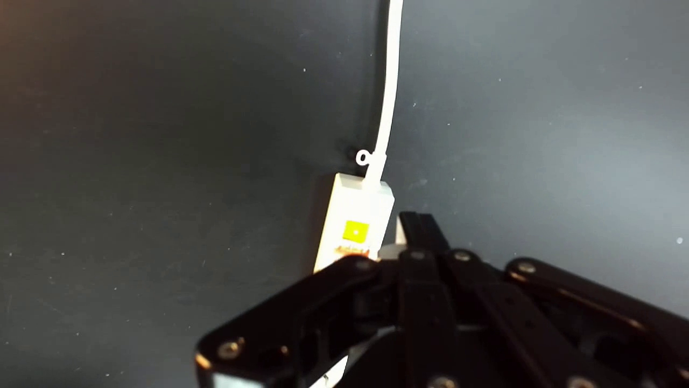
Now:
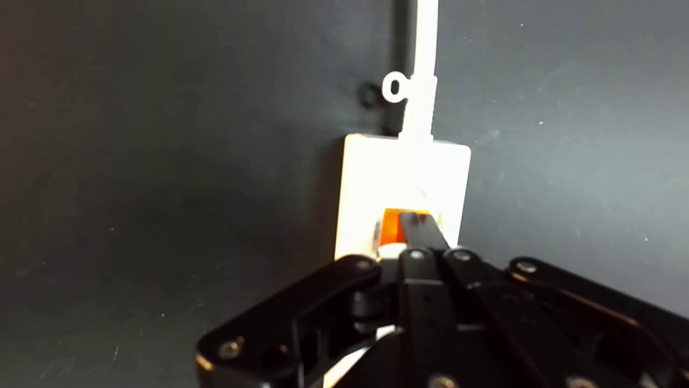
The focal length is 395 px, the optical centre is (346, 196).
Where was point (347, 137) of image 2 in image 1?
[337, 174]
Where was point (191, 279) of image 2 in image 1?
[244, 234]
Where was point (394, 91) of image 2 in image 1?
[362, 159]
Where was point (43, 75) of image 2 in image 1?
[186, 127]
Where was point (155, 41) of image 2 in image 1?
[242, 116]
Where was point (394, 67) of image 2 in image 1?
[368, 140]
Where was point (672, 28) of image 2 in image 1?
[548, 134]
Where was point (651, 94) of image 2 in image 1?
[529, 170]
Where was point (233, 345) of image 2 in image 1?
on the gripper
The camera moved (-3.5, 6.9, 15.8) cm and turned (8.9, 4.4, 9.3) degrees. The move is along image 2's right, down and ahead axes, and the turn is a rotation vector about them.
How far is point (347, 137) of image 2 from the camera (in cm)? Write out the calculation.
Same point in image 1: (337, 174)
Lens distortion: small
With the camera's turn undone = (337, 174) rotated by (-8.9, -4.4, -9.3) degrees = (308, 240)
Parallax in y = 240 - 137 = 103 px
Pixels from centre = 240 - 196 = 44 px
Depth = (focal length × move down - pixels from centre × move ahead) / parallax = (395 × 6.9 - 44 × 15.8) / 103 = (2725.5 - 695.2) / 103 = 2030.3 / 103 = 19.7 cm
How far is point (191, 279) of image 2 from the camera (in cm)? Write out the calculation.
Same point in image 1: (244, 234)
Lens distortion: small
With the camera's turn undone = (244, 234) rotated by (-8.9, -4.4, -9.3) degrees = (220, 318)
Parallax in y = 318 - 279 = 39 px
Pixels from centre = 318 - 196 = 122 px
Depth = (focal length × move down - pixels from centre × move ahead) / parallax = (395 × 6.9 - 122 × 15.8) / 39 = (2725.5 - 1927.6) / 39 = 797.9 / 39 = 20.5 cm
